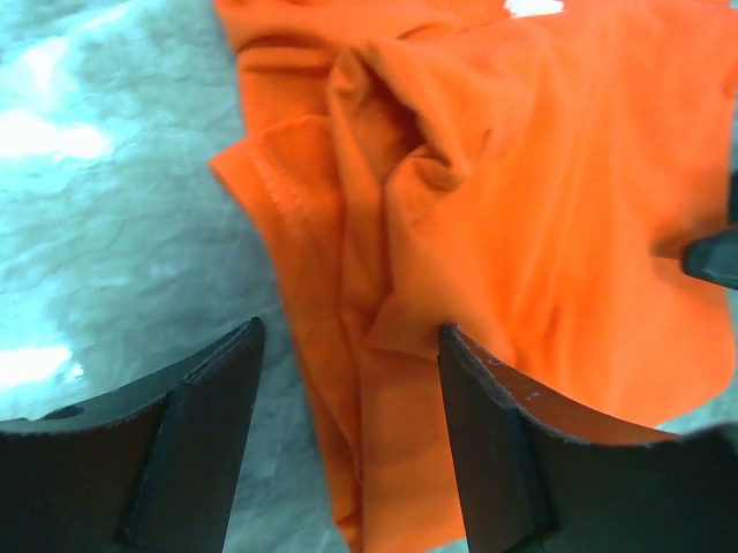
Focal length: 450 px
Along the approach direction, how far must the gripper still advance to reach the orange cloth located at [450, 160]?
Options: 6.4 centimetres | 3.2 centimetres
3.2 centimetres
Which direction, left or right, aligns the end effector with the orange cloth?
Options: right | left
right
